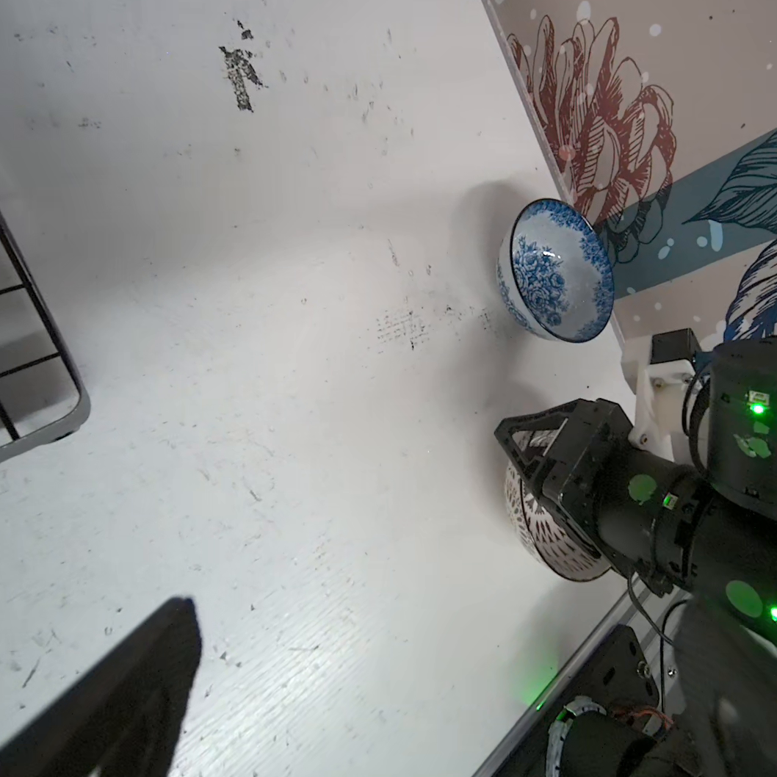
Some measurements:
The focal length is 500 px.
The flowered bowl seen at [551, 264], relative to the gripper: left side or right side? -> Right
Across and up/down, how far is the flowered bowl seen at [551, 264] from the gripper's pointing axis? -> 11.6 cm to the right / 6.5 cm down
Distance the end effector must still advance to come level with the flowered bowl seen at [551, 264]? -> 38.0 cm
